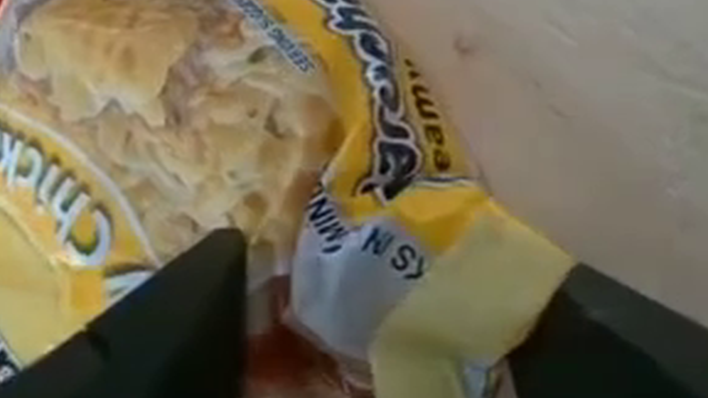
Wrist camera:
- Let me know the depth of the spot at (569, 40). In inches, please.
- 4.8 inches
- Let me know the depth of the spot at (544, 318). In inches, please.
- 3.6 inches
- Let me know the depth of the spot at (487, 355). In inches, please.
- 3.7 inches
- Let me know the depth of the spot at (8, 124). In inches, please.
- 5.2 inches
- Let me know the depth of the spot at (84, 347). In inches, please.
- 2.9 inches
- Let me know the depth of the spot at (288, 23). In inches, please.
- 4.5 inches
